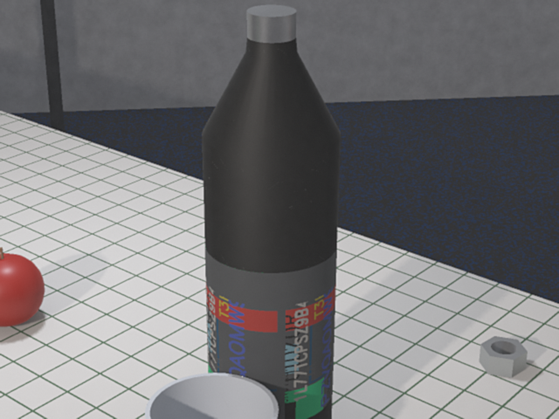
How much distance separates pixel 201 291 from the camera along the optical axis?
97.0cm

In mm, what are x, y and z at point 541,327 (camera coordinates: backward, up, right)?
(-916, -101, 224)

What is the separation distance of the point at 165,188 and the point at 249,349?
1.691 feet

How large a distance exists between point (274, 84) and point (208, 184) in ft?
0.26

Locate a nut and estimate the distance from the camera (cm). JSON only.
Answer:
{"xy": [503, 356], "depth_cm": 84.2}

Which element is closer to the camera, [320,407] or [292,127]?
[292,127]

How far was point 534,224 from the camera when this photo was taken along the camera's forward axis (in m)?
3.30

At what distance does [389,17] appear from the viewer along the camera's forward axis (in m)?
4.24

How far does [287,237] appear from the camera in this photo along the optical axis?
663mm

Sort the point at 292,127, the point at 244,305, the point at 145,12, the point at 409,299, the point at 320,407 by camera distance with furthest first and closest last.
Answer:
1. the point at 145,12
2. the point at 409,299
3. the point at 320,407
4. the point at 244,305
5. the point at 292,127

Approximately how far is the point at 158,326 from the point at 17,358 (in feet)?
0.40

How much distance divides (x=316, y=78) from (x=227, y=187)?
12.119 ft

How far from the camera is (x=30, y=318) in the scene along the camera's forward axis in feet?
2.99

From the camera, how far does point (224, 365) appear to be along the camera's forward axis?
71.4cm

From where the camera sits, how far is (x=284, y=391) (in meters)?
0.71

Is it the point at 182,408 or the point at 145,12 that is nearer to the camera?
the point at 182,408

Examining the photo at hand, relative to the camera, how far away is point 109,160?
1263 mm

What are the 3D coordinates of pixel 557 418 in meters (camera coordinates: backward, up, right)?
(-0.796, -0.155, 0.207)
